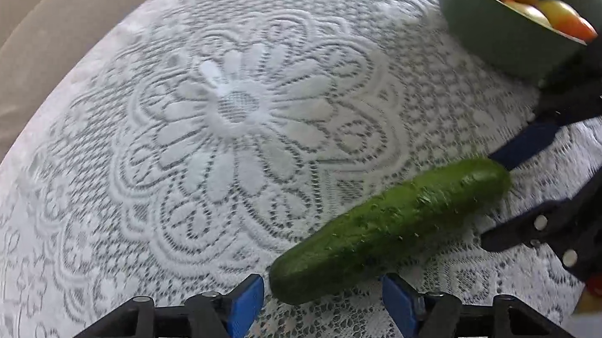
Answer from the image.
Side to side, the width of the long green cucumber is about 0.034m.
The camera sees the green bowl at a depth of 0.178m.
